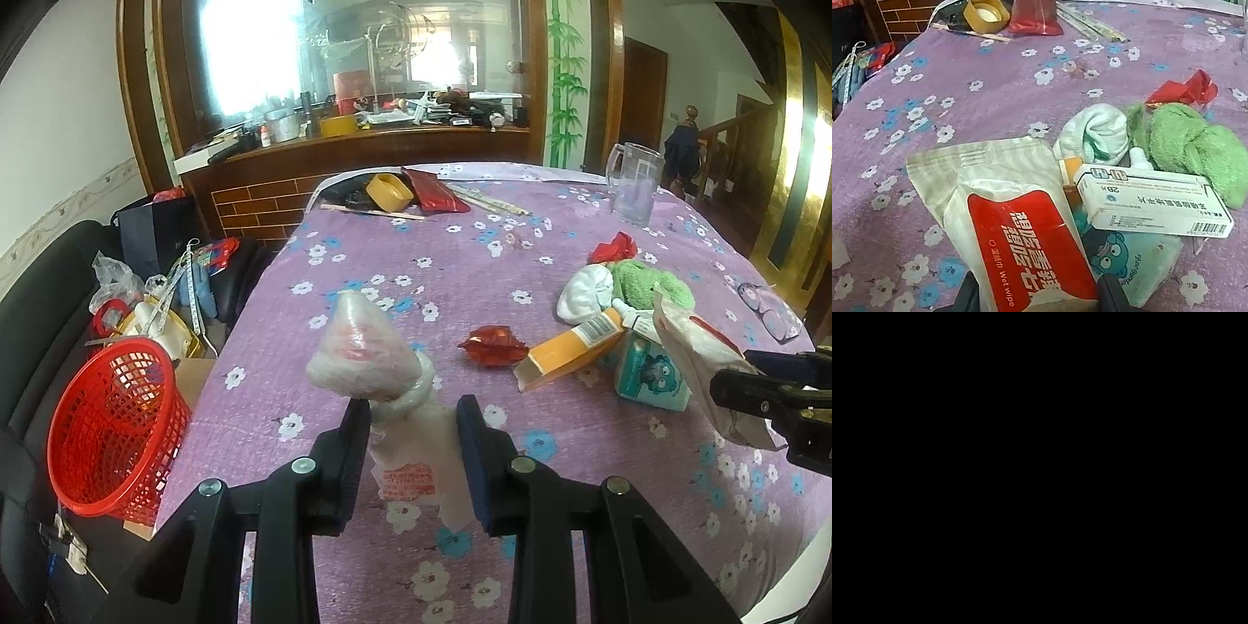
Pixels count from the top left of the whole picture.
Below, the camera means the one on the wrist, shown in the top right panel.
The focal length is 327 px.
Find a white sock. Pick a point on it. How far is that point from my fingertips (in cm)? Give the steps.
Where the fingertips would meet: pixel (1041, 285), depth: about 12.9 cm
White sock: pixel (1095, 137), depth: about 26.9 cm
Ahead = object depth - fingertip depth = 26.9 - 12.9 = 14.0 cm
Right of the fingertips: about 4.7 cm
Down from the fingertips: about -8.5 cm
Straight-line distance = sqrt(ahead^2 + right^2 + down^2) = sqrt(14.0^2 + 4.7^2 + (-8.5)^2) = 17.0 cm
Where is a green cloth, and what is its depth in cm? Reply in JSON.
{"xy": [1199, 147], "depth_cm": 23.1}
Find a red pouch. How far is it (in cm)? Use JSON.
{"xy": [1037, 12], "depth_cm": 48.3}
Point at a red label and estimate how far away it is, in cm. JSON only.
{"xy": [1024, 232], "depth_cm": 12.0}
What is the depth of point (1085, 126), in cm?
26.3
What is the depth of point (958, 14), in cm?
48.9
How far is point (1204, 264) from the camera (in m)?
0.224
